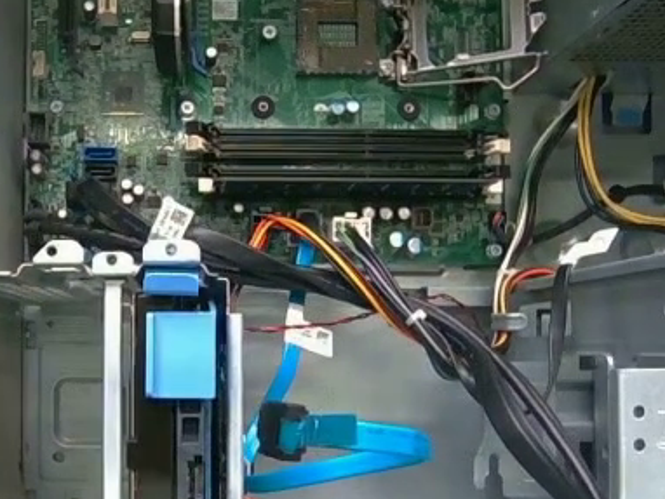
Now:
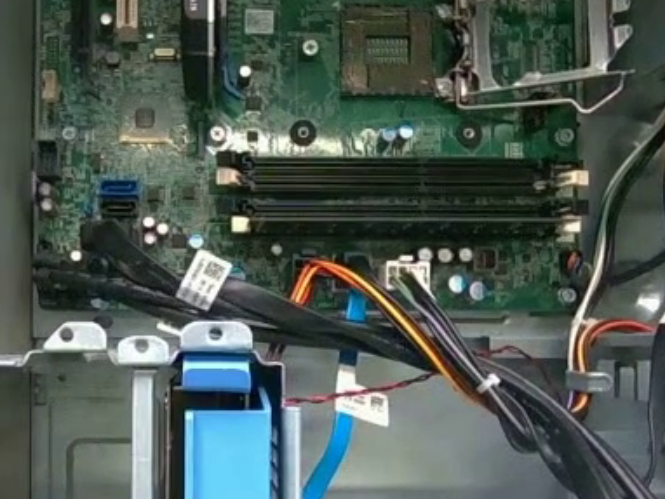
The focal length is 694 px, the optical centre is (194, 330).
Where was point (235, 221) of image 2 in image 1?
[202, 182]
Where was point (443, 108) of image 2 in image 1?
[386, 86]
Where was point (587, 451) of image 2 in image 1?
[494, 370]
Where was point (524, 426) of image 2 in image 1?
[446, 354]
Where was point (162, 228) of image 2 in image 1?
[138, 189]
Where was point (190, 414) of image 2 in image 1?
[151, 315]
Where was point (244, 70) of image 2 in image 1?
[210, 51]
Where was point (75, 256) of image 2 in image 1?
[62, 214]
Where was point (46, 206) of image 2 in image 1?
[36, 170]
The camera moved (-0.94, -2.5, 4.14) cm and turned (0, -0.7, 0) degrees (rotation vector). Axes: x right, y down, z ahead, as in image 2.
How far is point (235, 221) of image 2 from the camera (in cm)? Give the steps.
In image 1: (202, 182)
Lens distortion: small
Corrected for the turn = (202, 182) rotated by (0, 0.7, 0) degrees = (210, 182)
Disparity in y = 182 − 221 = -39 px
Pixels from centre = 182 − 330 = -148 px
Depth = (focal length × move down − pixels from centre × move ahead) ÷ disparity = (694 × (-2.5) − (-148) × 4.14) ÷ (-39) = (-1735 − (-612.72)) ÷ (-39) = -1122.28 ÷ (-39) = 28.8 cm
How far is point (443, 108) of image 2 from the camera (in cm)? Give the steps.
In image 1: (386, 86)
Lens distortion: small
Corrected for the turn = (386, 86) rotated by (0, 0.7, 0) degrees = (395, 85)
Disparity in x = 395 − 443 = -48 px
Pixels from centre = 395 − 194 = 201 px
Depth = (focal length × move right − pixels from centre × move ahead) ÷ disparity = (694 × (-0.94) − 201 × 4.14) ÷ (-48) = (-652.36 − 832.14) ÷ (-48) = -1484.5 ÷ (-48) = 30.9 cm
